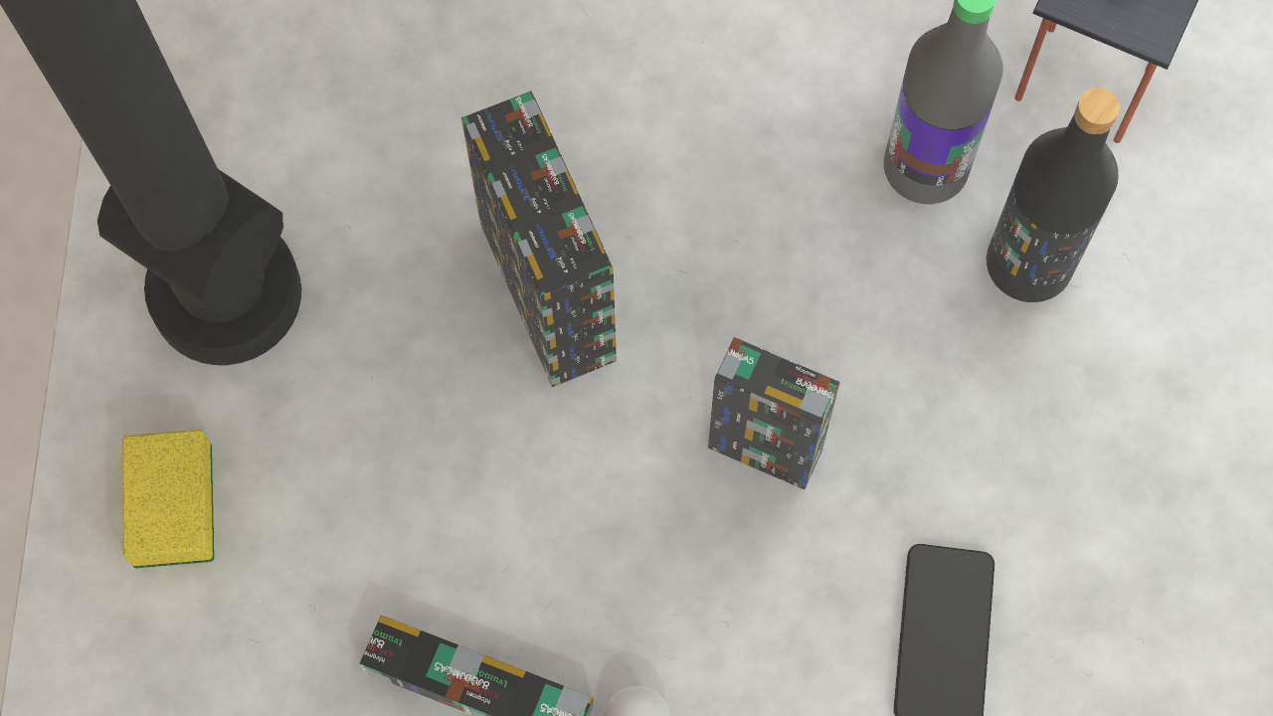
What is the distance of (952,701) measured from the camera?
5.669 feet

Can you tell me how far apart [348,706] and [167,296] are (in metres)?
0.380

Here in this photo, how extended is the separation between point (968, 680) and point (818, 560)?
0.508 ft

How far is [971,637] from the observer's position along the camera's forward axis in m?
1.745

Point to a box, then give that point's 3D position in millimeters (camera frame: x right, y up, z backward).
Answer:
(463,675), at (-137, -252, -1706)

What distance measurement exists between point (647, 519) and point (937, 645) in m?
0.258

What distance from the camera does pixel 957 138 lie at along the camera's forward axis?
1761mm

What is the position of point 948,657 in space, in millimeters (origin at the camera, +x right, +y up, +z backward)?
(252, -242, -1740)

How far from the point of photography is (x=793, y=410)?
1631mm

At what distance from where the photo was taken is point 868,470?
5.912 feet

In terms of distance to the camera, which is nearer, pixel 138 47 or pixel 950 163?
pixel 138 47

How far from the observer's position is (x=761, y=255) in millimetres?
1868

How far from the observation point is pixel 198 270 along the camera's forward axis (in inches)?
65.34

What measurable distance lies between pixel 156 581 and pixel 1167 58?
929 mm

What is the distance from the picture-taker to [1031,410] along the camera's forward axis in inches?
71.64

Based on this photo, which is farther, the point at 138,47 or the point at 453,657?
the point at 453,657

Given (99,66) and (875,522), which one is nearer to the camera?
(99,66)

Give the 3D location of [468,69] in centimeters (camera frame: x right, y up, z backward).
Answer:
(-15.0, 25.9, -193.0)
